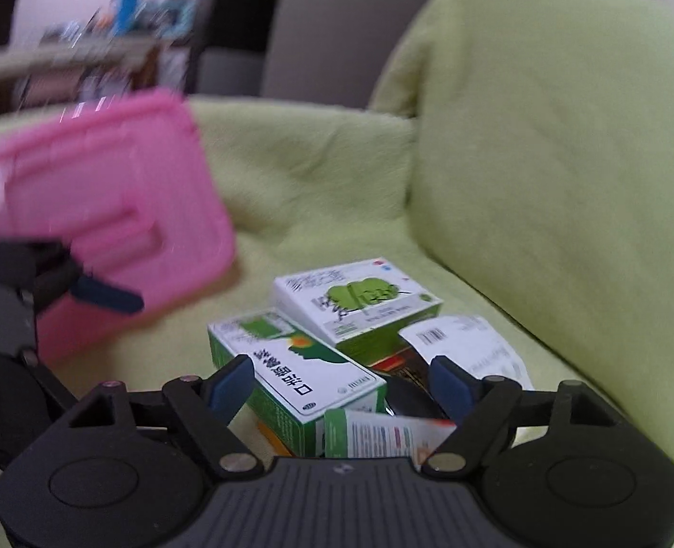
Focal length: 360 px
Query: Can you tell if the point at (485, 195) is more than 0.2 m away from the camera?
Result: yes
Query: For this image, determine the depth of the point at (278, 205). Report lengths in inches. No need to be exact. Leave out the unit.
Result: 16
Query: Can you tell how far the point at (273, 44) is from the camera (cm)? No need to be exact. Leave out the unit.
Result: 132
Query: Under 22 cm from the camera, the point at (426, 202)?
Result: no
